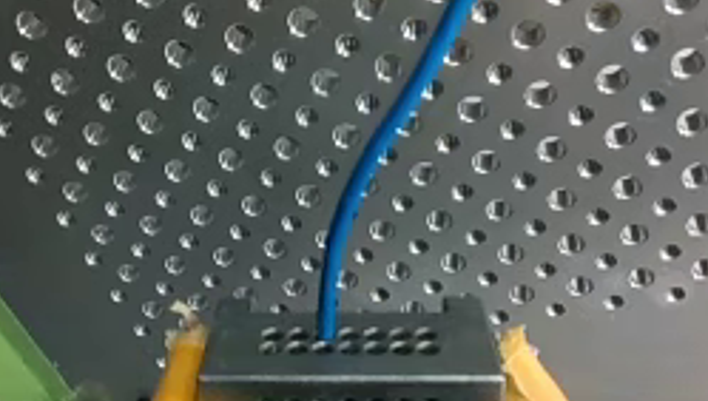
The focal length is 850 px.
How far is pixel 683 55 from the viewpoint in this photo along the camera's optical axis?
249mm

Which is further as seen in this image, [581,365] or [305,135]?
[581,365]

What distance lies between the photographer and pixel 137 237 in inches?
12.24

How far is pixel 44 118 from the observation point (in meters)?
0.281

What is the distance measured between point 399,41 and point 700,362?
0.173 metres

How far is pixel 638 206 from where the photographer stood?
0.914 feet

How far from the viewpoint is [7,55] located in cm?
26.7

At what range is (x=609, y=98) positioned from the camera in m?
0.255

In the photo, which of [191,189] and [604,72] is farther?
[191,189]

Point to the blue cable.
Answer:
(334,263)

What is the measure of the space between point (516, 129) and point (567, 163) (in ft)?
0.065

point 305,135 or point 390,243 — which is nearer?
point 305,135

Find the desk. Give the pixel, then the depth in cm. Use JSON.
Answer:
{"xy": [649, 163], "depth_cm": 26.8}

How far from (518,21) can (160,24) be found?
0.340 ft

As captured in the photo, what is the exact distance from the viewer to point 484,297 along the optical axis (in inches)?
12.32

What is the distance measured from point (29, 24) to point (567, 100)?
16.2 centimetres

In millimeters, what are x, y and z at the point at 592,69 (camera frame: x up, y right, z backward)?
(37, 68, -250)

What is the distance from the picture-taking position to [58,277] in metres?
0.329

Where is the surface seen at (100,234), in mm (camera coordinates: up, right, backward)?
(-13, -94, -315)
